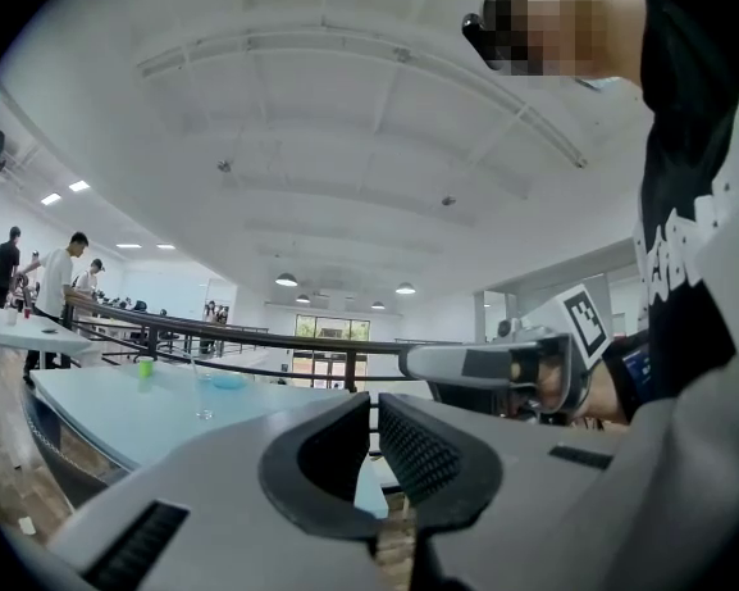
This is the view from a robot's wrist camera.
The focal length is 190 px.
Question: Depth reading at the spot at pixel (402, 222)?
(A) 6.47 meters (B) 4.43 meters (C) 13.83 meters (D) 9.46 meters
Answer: (B)

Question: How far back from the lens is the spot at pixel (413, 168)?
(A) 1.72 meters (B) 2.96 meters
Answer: (B)

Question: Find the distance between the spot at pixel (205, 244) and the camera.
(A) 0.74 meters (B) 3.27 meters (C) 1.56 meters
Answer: (B)

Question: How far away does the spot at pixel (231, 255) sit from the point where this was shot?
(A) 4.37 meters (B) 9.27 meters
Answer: (A)

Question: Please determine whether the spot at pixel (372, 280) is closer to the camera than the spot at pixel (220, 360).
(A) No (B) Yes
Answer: (A)

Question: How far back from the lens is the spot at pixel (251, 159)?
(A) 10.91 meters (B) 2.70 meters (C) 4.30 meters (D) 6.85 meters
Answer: (B)

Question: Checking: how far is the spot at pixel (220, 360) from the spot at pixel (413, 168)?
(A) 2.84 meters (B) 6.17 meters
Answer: (B)

